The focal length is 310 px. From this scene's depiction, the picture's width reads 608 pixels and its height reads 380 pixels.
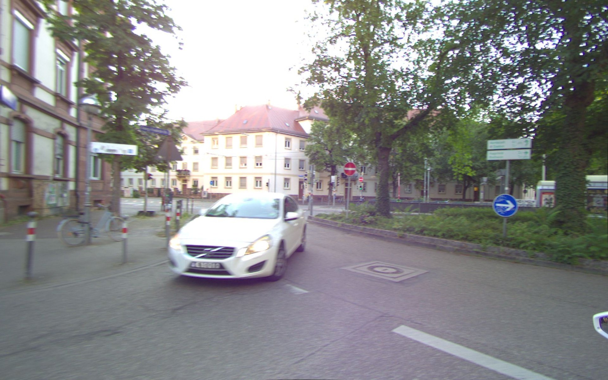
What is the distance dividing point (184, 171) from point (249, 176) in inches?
730

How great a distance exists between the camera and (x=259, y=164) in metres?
46.3

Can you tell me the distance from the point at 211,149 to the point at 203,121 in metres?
15.9

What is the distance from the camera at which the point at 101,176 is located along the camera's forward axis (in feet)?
62.5

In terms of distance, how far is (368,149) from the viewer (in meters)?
15.2

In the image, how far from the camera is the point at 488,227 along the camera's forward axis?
9.36 meters

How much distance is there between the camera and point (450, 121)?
12.9 metres

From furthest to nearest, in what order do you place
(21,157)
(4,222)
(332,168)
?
1. (332,168)
2. (21,157)
3. (4,222)

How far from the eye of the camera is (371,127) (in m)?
13.2

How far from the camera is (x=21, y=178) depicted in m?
12.1

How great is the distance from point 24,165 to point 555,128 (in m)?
19.2

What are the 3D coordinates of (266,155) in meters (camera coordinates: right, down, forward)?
(-5.94, -5.19, 46.06)

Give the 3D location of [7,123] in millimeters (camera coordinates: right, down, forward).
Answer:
(-10816, -2379, 11271)

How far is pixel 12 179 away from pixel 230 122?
39.4 m

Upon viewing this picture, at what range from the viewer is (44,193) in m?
12.9

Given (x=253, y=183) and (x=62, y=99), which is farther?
(x=253, y=183)

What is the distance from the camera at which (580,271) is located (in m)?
6.58

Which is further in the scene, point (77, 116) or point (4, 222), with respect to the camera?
point (77, 116)

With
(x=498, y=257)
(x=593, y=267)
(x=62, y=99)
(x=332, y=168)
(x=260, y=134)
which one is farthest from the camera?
(x=332, y=168)

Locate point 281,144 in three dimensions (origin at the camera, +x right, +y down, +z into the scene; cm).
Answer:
(-371, -698, 4760)

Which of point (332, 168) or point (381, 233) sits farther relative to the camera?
point (332, 168)

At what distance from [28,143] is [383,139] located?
48.1 feet

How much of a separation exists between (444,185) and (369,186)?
14303 millimetres
